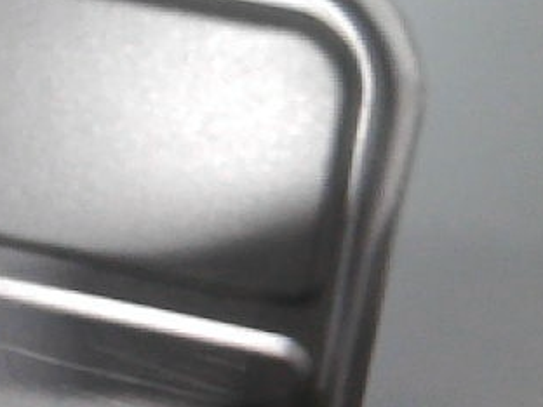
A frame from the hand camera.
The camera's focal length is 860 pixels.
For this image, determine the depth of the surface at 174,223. about 11.8 centimetres
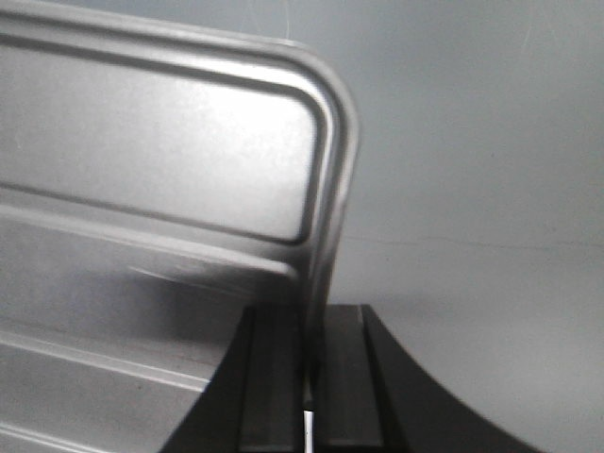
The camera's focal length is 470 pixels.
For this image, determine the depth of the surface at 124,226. about 12.2 centimetres
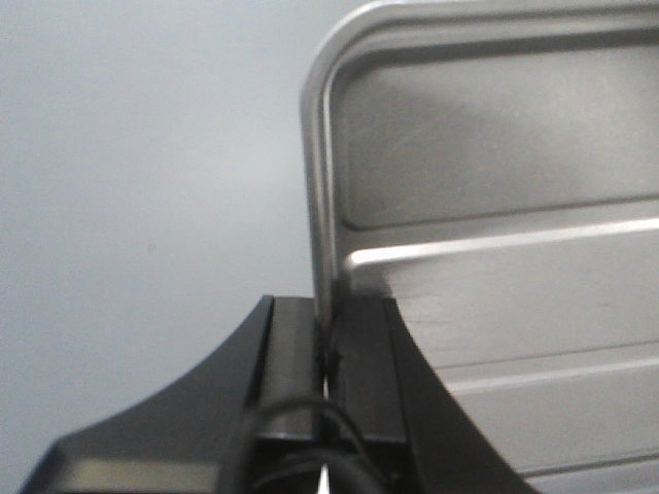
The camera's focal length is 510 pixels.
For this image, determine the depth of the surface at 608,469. about 15.8 centimetres
